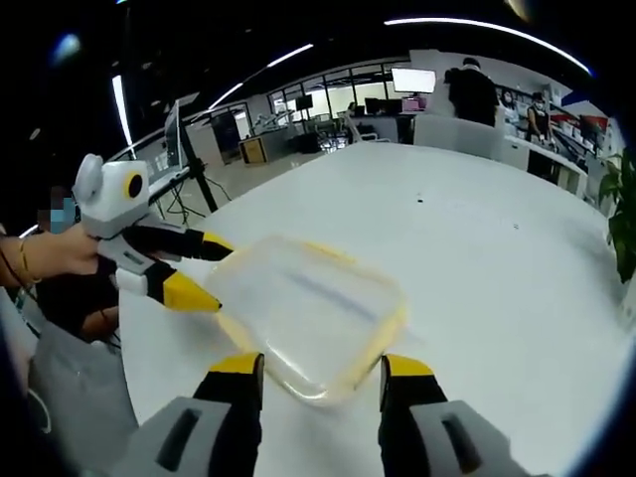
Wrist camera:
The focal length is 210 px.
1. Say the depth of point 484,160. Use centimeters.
The depth is 57.7 centimeters.
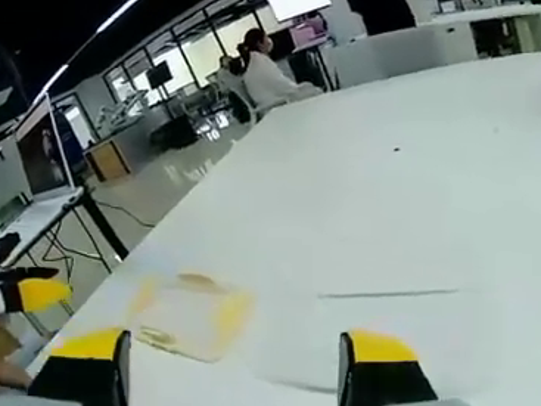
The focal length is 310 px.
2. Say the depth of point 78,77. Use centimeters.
The depth is 463.0 centimeters.
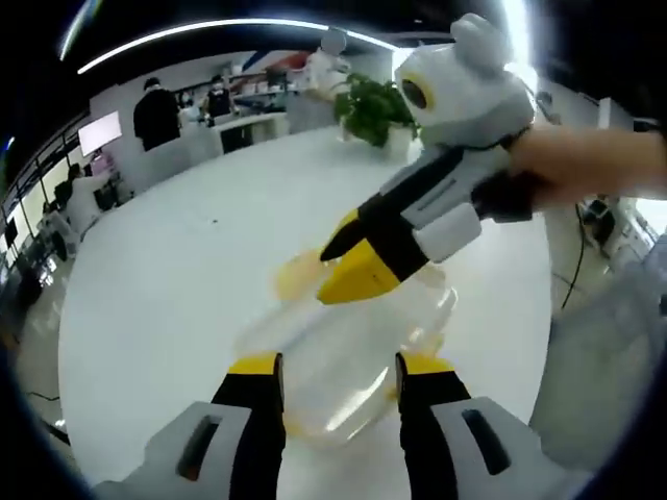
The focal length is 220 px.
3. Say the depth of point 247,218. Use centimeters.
The depth is 40.2 centimeters.
